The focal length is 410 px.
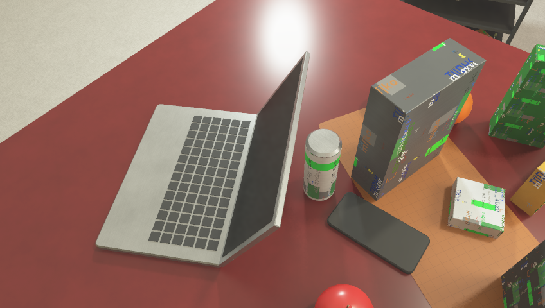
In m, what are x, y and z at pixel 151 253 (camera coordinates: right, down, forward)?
(-0.187, 0.153, 0.636)

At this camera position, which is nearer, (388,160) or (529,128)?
(388,160)

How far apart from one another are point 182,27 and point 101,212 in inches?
19.60

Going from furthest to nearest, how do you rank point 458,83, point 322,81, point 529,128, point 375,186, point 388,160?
point 322,81 → point 529,128 → point 375,186 → point 388,160 → point 458,83

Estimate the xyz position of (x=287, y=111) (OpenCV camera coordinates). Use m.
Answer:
(0.022, -0.062, 0.610)

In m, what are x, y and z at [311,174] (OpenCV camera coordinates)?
(0.060, 0.031, 0.633)

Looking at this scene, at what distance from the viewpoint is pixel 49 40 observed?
2.30 metres

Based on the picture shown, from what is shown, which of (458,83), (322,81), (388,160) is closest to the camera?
(458,83)

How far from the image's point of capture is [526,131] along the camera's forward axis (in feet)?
2.37

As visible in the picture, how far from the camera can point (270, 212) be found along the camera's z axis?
0.51 m

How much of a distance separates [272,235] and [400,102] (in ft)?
0.95

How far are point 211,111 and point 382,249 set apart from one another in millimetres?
407

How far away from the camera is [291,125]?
56.9 centimetres

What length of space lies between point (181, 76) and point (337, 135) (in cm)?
42.6

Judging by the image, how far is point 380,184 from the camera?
649 millimetres

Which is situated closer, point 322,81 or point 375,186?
point 375,186

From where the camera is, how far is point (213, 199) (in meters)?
0.69

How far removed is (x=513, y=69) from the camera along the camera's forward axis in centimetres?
86.0

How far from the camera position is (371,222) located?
0.66m

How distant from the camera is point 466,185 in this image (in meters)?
0.67

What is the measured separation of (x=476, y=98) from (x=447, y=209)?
272 millimetres

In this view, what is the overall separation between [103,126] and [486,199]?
0.70m
